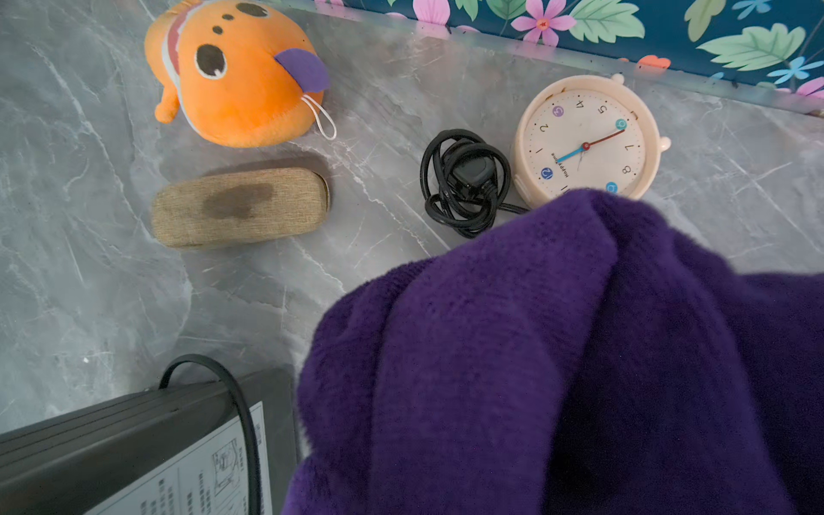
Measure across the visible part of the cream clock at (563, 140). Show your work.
True span ≈ 13.1 cm
Edges: (512, 145), (658, 132)
Span in pixels = √((658 - 512)² + (145 - 132)²) = 147 px
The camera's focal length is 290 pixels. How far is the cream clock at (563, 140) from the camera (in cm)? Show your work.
Distance from the camera = focal length · true span / span in pixels = 290 · 13.1 / 147 = 25.8 cm
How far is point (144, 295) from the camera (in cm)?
29.2
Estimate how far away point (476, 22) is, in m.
0.32
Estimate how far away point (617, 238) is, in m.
0.07
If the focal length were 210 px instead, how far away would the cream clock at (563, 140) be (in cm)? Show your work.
Distance from the camera = focal length · true span / span in pixels = 210 · 13.1 / 147 = 18.7 cm
